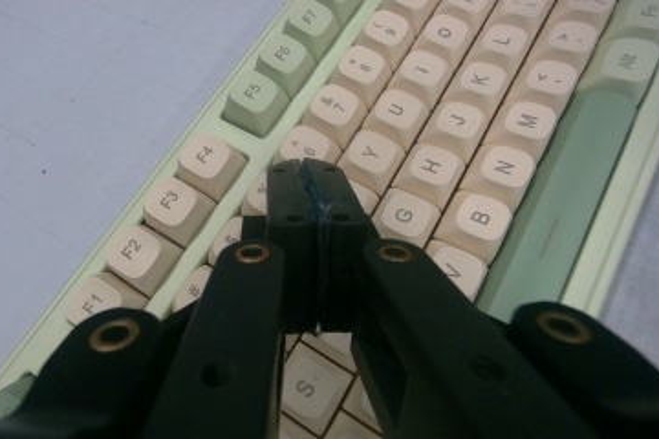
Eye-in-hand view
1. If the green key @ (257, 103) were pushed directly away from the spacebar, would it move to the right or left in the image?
left
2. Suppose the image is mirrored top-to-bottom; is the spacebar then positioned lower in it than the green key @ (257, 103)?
no
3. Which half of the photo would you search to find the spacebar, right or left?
right
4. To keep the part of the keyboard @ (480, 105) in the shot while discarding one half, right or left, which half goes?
left
